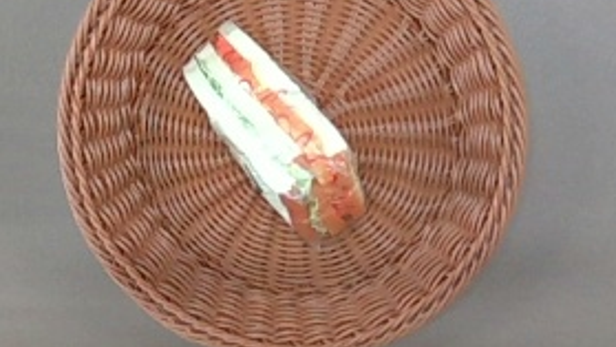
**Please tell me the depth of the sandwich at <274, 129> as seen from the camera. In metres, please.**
roughly 0.484 m

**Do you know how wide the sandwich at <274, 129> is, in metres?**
roughly 0.055 m

